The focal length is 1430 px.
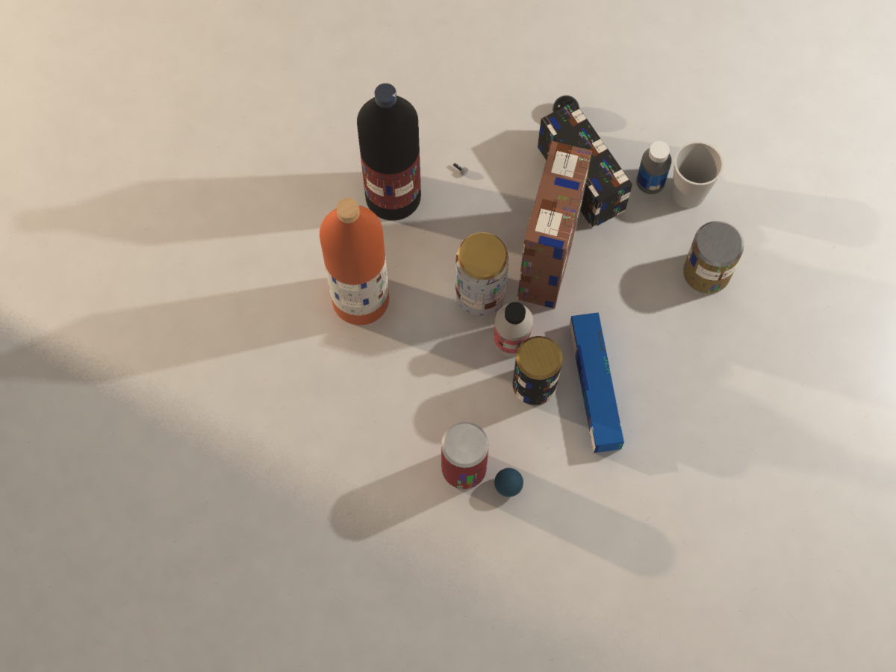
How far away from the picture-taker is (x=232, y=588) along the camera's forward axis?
2023 millimetres

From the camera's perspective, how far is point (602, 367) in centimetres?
210.5

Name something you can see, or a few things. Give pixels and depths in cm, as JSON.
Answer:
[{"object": "box", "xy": [602, 168], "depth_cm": 216.2}]

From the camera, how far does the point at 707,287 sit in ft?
7.10

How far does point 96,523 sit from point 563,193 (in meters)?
0.82

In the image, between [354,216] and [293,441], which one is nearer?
[354,216]

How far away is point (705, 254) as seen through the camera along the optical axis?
209.1 cm

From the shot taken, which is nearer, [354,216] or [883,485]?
[354,216]

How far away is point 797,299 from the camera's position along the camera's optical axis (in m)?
2.19

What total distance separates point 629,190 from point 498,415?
0.40 metres

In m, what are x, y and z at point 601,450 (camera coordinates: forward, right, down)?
(2.088, 0.225, 0.168)

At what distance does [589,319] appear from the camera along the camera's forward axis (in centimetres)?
213.2

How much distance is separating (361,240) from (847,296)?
0.78 meters

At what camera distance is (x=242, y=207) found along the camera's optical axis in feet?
7.35

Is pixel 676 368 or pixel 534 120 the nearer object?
pixel 676 368

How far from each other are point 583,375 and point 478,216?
317mm

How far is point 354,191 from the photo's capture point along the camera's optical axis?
225.1 centimetres

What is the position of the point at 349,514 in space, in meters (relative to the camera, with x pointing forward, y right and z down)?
(2.061, -0.142, 0.259)
